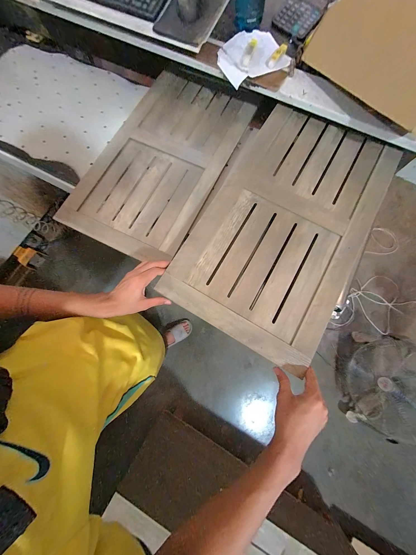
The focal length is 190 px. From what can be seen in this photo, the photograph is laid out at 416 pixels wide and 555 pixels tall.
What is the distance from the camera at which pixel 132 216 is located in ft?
1.930

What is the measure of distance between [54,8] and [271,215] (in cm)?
99.9

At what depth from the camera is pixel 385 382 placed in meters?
1.105

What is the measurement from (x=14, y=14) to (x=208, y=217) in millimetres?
1556

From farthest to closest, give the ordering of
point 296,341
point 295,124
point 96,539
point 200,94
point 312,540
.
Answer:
point 312,540
point 200,94
point 295,124
point 296,341
point 96,539

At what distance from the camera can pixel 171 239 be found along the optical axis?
1.845ft

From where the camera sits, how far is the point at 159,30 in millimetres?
556

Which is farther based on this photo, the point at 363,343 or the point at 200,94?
the point at 363,343

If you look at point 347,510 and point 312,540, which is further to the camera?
point 347,510

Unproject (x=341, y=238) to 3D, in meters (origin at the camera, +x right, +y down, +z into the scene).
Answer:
(0.340, -0.098, 0.490)

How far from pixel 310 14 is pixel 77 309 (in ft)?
3.657

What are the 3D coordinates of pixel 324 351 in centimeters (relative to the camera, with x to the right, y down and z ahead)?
(87.3, 55.4, 144.8)

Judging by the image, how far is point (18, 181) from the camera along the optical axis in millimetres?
1197

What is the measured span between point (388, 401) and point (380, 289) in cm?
79.1

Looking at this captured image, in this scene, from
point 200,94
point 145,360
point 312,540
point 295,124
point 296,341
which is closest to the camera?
point 296,341

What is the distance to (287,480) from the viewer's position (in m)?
0.317

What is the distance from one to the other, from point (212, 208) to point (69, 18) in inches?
32.73

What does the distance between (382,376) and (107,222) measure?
1.632m

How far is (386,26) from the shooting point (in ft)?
1.798

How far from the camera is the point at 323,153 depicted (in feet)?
1.814

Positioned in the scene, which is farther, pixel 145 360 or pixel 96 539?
pixel 145 360

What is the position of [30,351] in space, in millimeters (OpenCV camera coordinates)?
(-266, 110, 288)

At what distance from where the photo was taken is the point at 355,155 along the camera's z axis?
0.548 m
